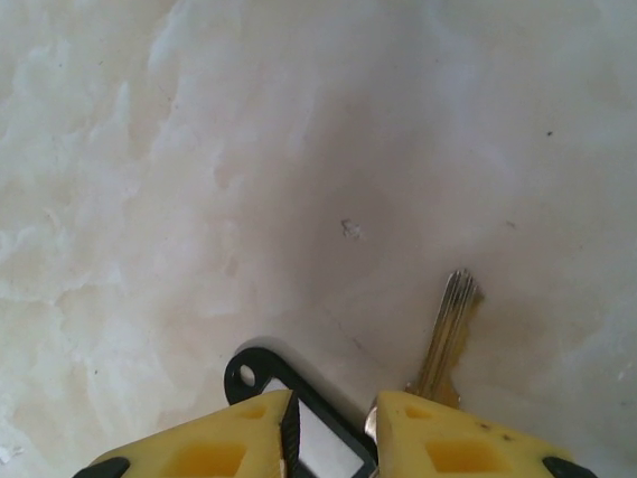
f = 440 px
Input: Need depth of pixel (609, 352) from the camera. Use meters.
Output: Around 0.083 meters
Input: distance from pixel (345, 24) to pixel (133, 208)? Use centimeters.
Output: Around 7.5 centimeters
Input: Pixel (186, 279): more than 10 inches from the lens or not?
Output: No
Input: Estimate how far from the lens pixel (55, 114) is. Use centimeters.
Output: Around 13.4 centimeters
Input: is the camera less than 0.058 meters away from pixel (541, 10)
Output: No
